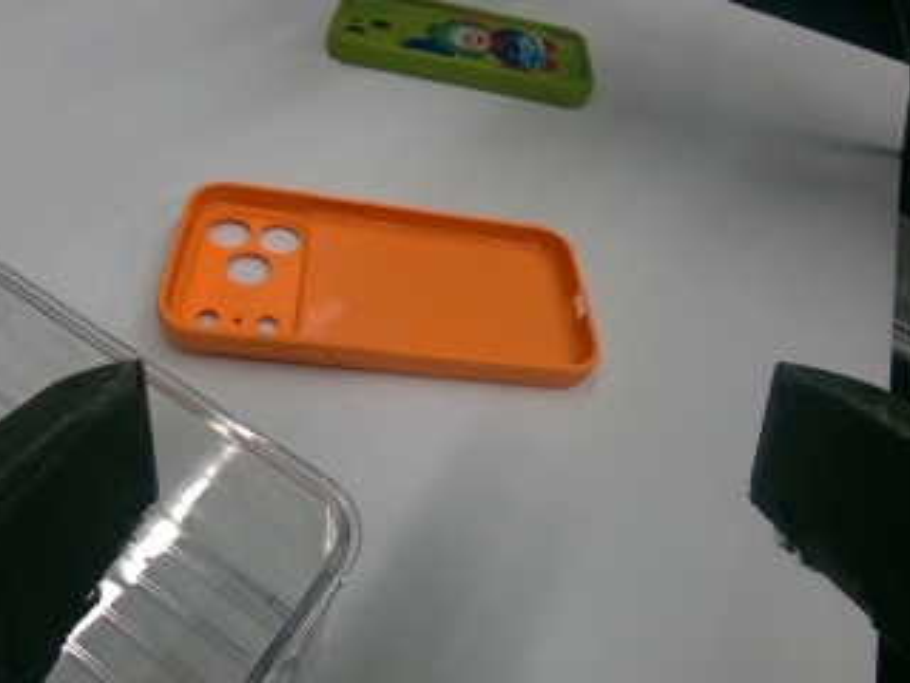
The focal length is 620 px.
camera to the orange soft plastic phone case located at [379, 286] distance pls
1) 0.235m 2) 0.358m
1)
